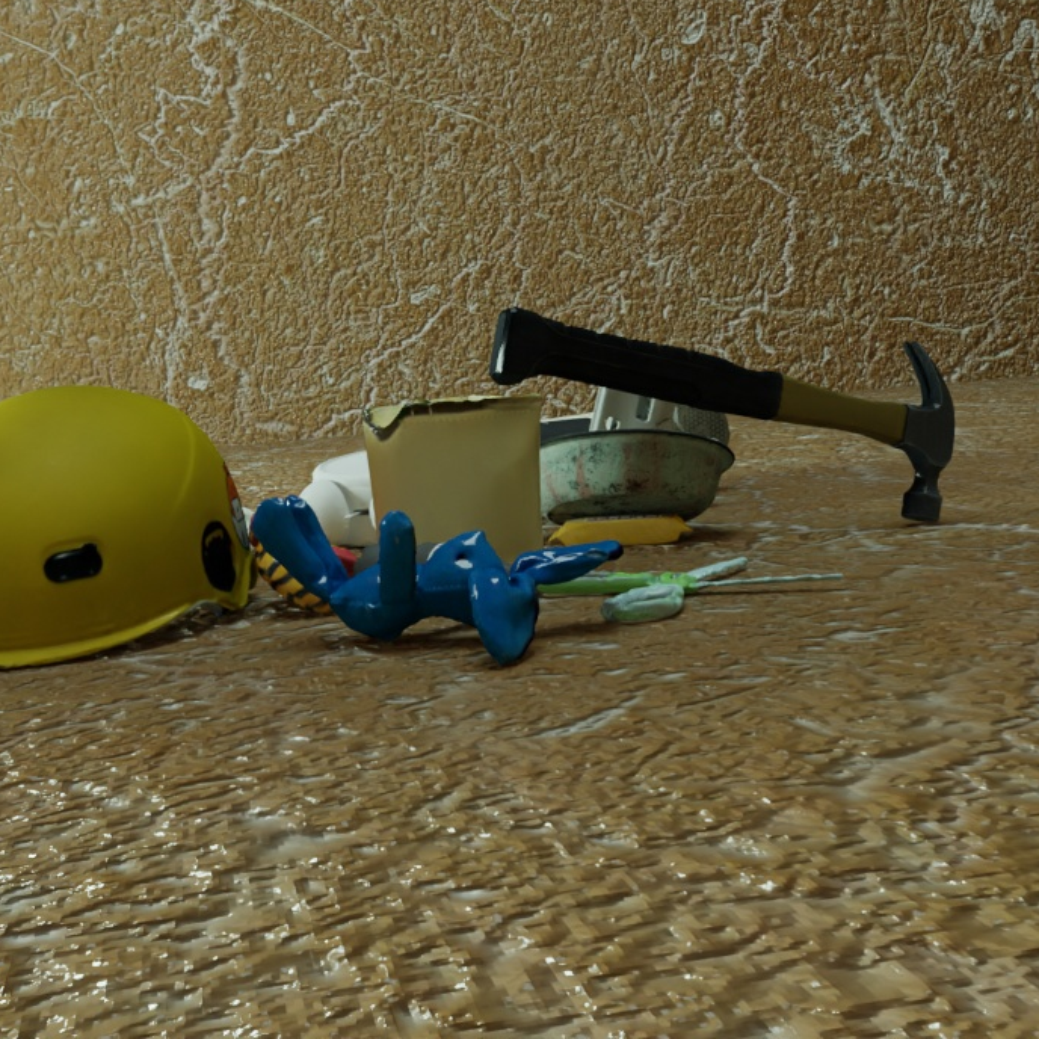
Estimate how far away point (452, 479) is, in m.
0.80
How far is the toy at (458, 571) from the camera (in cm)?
66.7
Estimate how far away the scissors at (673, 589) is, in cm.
75.0
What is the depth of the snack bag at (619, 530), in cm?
96.3
